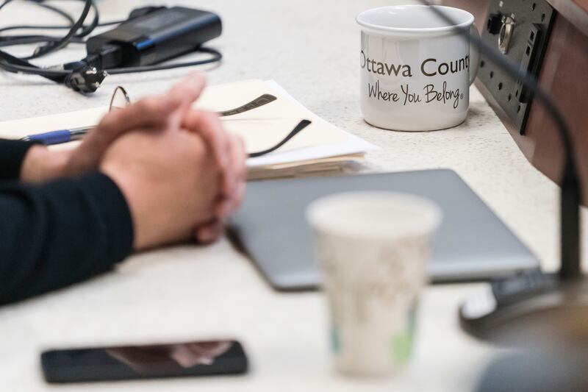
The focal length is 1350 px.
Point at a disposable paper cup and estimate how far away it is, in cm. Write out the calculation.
Location: (373, 274)
Edges: (371, 374), (374, 192)
Size in pixels = √((374 − 371)² + (374 − 192)²) = 182 px
Actual size ≈ 9.9 cm
Distance = focal length × actual size ÷ size in pixels = 1350 × 9.9 ÷ 182 = 73.4 cm
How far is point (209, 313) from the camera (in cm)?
82.6
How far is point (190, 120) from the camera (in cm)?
92.5
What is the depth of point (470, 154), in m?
1.08
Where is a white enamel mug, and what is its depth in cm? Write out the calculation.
Location: (415, 67)
Edges: (414, 130), (417, 5)
Size in pixels = √((417 − 414)² + (130 − 5)²) = 125 px
Actual size ≈ 10.4 cm
Distance = focal length × actual size ÷ size in pixels = 1350 × 10.4 ÷ 125 = 112.3 cm
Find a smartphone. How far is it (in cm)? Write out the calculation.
Location: (144, 361)
Edges: (41, 365), (245, 357)
Size in pixels = √((245 − 41)² + (365 − 357)²) = 204 px
Actual size ≈ 11.6 cm
Distance = focal length × actual size ÷ size in pixels = 1350 × 11.6 ÷ 204 = 76.8 cm
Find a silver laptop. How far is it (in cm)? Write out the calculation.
Location: (452, 240)
Edges: (229, 223), (536, 258)
Size in pixels = √((536 − 229)² + (258 − 223)²) = 309 px
Actual size ≈ 20.7 cm
Distance = focal length × actual size ÷ size in pixels = 1350 × 20.7 ÷ 309 = 90.4 cm
